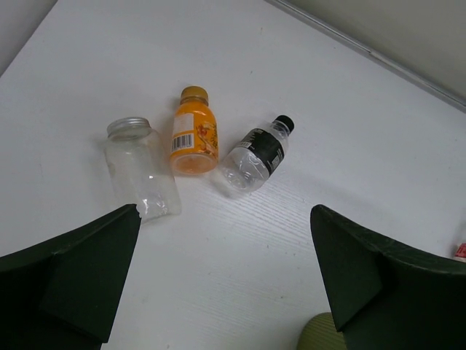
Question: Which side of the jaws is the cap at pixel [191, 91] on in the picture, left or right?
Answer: left

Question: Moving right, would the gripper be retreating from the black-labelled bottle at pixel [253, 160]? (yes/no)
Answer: no

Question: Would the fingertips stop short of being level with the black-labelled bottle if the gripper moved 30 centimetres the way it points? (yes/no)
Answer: no

